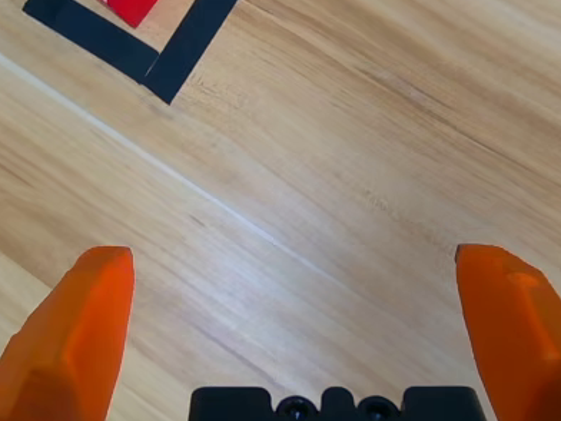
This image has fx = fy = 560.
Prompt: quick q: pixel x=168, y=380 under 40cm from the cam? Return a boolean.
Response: true

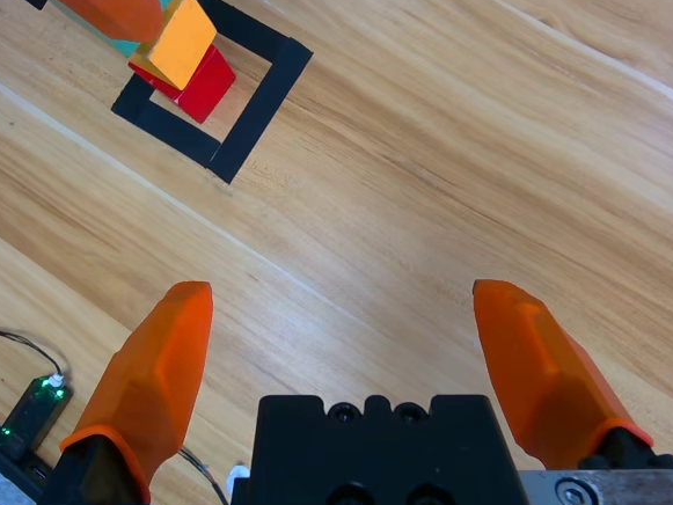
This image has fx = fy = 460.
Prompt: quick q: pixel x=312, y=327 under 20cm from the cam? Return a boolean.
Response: false

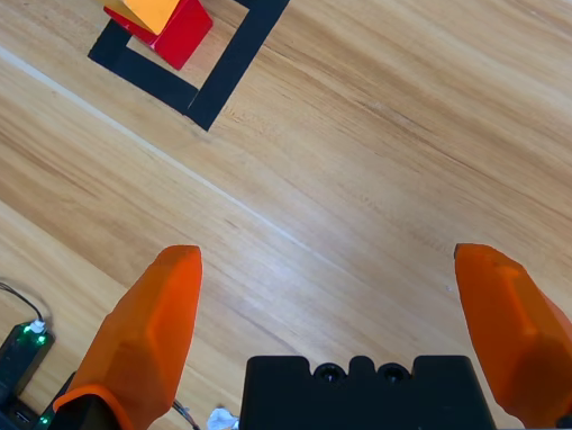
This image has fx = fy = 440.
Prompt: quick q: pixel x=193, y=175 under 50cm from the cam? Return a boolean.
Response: true

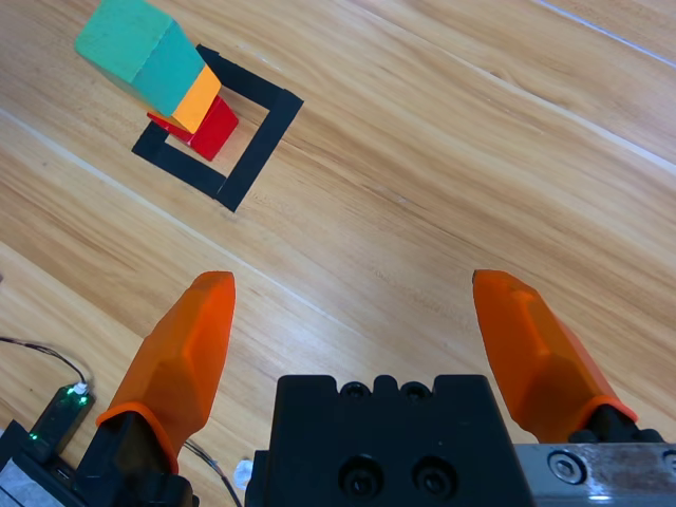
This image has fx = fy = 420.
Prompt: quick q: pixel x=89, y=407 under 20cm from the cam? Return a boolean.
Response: false

